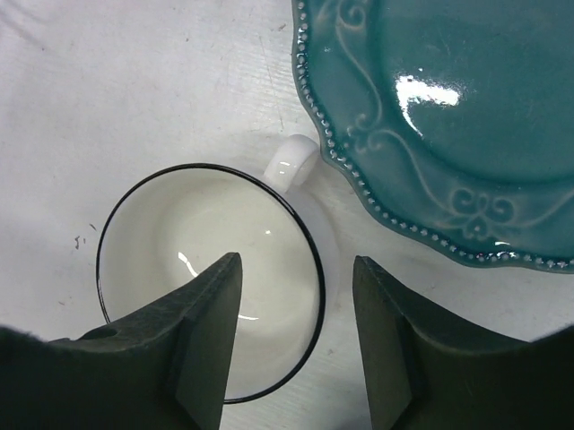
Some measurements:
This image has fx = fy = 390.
What's the depth of pixel column 158, row 239 in this frame?
=> 21.3cm
I'd like to know how much farther pixel column 247, row 171 is than pixel column 196, row 399 from where the camera is.
=> 12.4cm
Which of these is closer to the viewer: pixel column 394, row 372 or pixel column 429, row 348?
=> pixel column 429, row 348
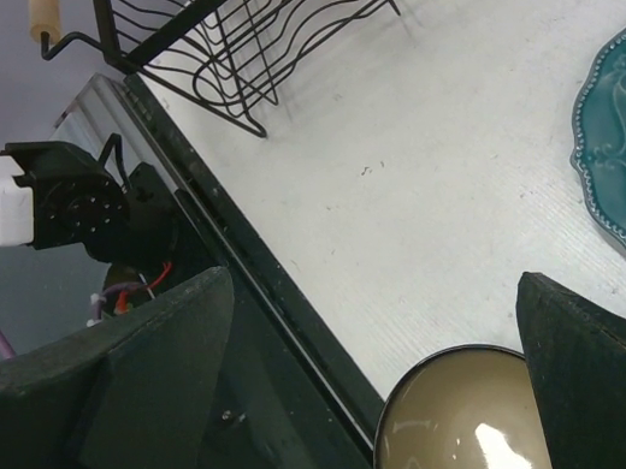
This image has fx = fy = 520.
What's the depth of pixel column 224, row 148 in this frame?
=> 53.4cm
I'd like to know how much farther pixel column 199, row 289 is than pixel column 46, row 423 from where the camera is.
=> 5.6cm
Which of these is closer to the viewer: pixel column 185, row 358 or pixel column 22, row 60?
=> pixel column 185, row 358
